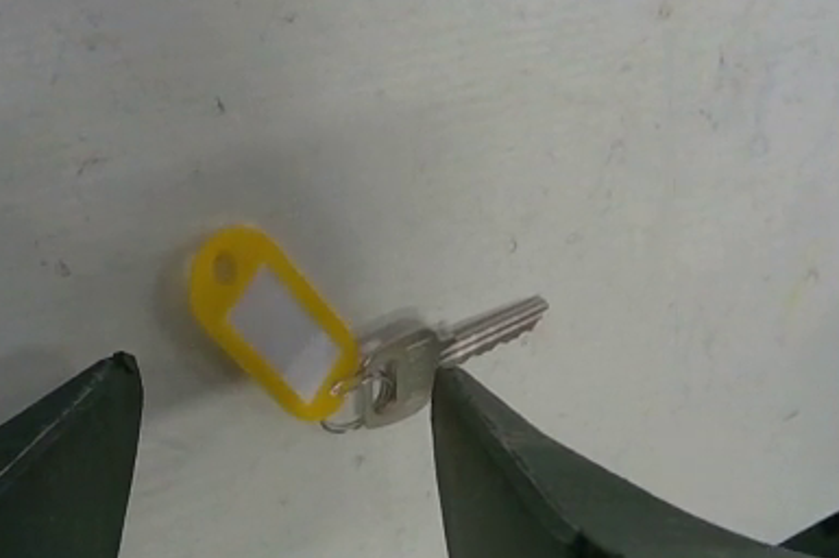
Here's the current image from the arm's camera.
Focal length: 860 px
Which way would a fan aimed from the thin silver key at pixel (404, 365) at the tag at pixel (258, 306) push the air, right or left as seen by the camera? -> left
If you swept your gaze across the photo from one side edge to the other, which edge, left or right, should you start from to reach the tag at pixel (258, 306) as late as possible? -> right
